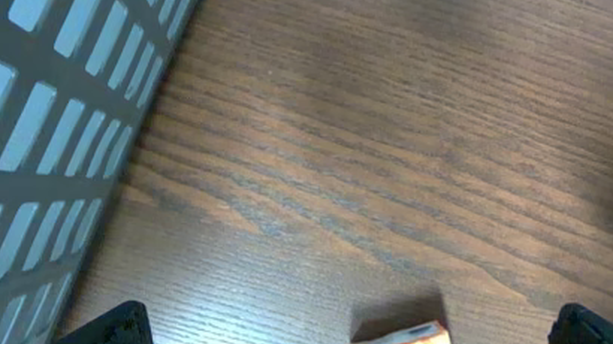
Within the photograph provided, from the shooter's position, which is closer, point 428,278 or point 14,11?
point 14,11

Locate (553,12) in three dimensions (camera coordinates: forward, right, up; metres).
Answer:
(0.289, 0.156, 0.100)

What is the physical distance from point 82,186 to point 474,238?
20.9cm

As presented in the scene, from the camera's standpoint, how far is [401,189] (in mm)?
282

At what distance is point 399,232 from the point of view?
280mm

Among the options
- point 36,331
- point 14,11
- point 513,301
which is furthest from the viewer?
point 513,301

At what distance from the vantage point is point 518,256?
0.28 meters

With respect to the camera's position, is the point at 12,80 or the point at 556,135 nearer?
the point at 12,80

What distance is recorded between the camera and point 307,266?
0.28 metres

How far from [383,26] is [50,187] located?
197mm

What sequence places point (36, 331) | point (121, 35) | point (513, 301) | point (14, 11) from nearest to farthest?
point (14, 11) → point (121, 35) → point (36, 331) → point (513, 301)

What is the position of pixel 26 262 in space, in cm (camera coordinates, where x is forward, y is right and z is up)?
(20.3, -11.1, -3.6)

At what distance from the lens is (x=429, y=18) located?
11.42 inches

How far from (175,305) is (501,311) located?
7.31 inches

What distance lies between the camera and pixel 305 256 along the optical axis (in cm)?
28.0

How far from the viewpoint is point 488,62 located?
0.29 metres

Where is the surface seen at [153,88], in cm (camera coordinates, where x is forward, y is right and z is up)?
(27.2, -8.3, 4.6)

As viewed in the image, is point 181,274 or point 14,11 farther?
point 181,274

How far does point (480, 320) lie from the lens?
0.28m

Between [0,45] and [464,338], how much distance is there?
0.26m

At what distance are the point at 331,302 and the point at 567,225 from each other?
0.484 feet

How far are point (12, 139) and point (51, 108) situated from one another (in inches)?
0.77

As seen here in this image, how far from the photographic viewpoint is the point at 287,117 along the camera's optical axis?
0.939 feet
